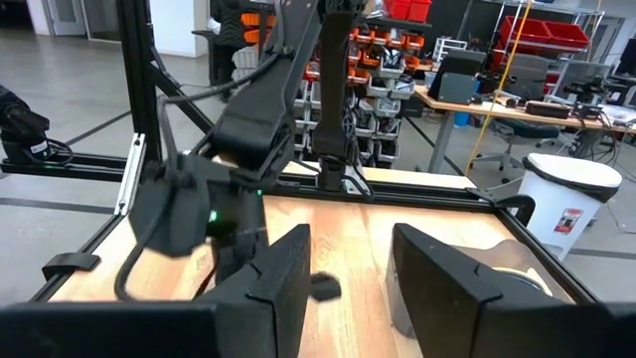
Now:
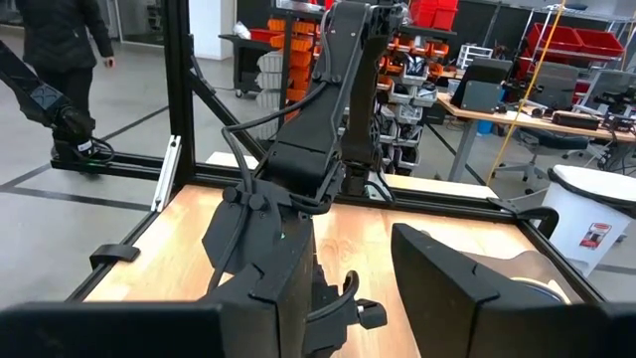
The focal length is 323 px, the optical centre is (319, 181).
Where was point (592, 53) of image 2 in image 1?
[561, 44]
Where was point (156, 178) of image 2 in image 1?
[120, 179]
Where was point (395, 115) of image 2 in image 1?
[373, 109]
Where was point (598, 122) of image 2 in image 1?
[568, 111]
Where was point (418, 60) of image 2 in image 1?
[395, 53]
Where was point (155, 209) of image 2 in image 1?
[119, 212]
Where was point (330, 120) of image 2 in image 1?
moved
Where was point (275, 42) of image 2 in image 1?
[250, 37]
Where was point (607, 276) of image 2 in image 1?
[580, 260]
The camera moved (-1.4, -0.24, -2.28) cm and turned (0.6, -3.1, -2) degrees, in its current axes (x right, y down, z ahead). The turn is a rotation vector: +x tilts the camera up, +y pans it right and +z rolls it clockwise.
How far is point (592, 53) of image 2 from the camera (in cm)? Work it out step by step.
Match in image 1: (561, 44)
Lens distortion: small
Corrected for the turn = (561, 44) rotated by (-0.6, 3.1, 2) degrees = (593, 51)
Shift in y = 51 - 53 = -2 px, too small to triangulate
Depth by eye ≈ 363.0 cm
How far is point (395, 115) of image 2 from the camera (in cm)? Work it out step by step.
Match in image 1: (373, 109)
Lens distortion: small
Corrected for the turn = (373, 109) rotated by (-0.6, 3.1, 2) degrees = (393, 114)
Shift in x = 393 - 395 = -2 px, too small to triangulate
Depth by eye ≈ 225.1 cm
